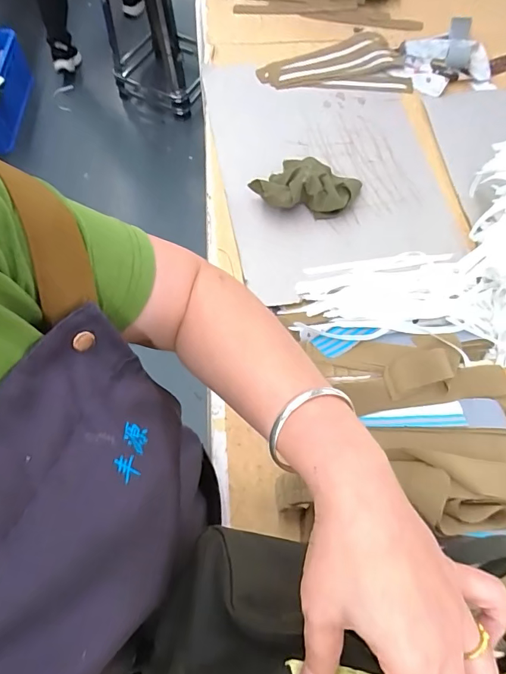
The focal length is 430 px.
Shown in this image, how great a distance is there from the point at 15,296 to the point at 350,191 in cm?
61.7

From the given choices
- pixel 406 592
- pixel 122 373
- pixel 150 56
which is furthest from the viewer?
pixel 150 56

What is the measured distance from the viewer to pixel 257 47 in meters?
0.88

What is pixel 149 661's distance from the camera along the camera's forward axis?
305mm

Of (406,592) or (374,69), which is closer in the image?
(406,592)

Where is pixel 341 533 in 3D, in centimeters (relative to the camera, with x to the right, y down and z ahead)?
(4.5, 10.0, 21.6)

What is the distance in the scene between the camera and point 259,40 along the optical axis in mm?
880

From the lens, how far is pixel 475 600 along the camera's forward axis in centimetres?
23.1

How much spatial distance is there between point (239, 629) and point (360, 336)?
38.6 cm

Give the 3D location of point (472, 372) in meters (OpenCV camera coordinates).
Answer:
(0.285, 0.046, 0.554)

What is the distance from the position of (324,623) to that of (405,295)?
45.8 centimetres

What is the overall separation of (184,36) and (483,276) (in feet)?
5.69

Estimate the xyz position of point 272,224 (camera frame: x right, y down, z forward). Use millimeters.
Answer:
(32, -186, 707)

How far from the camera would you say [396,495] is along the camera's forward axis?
0.745ft

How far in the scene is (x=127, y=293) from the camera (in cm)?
26.6

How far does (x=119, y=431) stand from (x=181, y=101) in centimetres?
180.9

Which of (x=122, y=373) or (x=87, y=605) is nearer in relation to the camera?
(x=87, y=605)

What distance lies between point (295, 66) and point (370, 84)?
14.9cm

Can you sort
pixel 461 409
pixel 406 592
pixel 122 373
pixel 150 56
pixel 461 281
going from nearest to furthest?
pixel 406 592 → pixel 122 373 → pixel 461 409 → pixel 461 281 → pixel 150 56

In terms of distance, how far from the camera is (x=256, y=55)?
893 millimetres

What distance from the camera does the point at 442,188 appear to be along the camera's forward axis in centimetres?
72.1

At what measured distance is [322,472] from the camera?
0.738 feet
